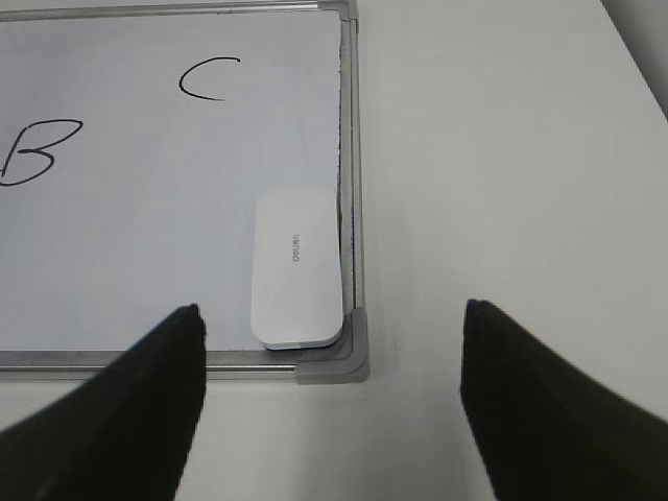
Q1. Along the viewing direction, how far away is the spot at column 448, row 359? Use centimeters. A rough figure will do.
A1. 35

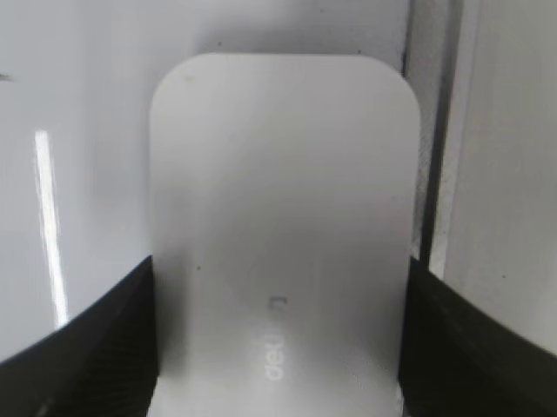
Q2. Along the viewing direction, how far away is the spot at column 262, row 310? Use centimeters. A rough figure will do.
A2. 10

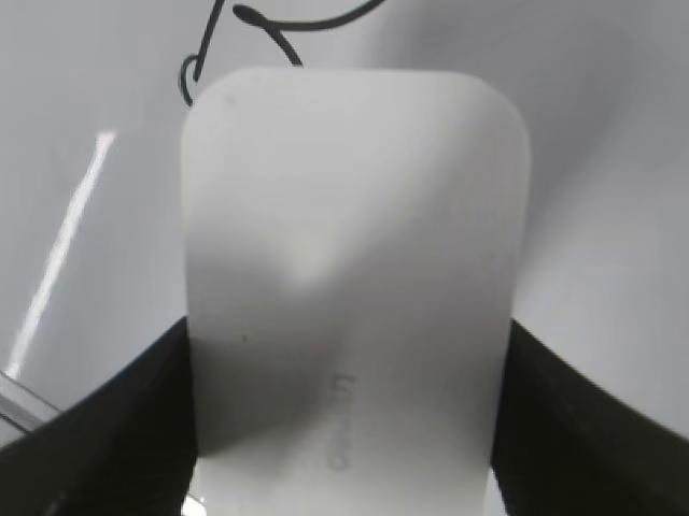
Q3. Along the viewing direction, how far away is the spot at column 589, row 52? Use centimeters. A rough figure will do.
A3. 19

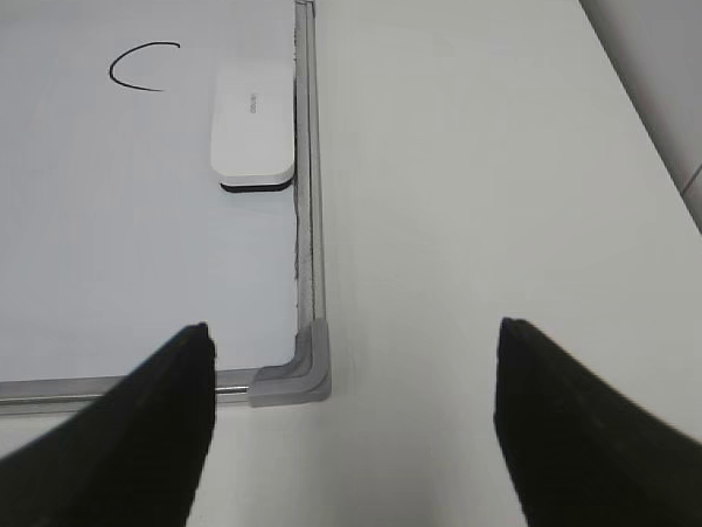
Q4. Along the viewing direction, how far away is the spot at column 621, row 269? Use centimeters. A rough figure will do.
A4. 40

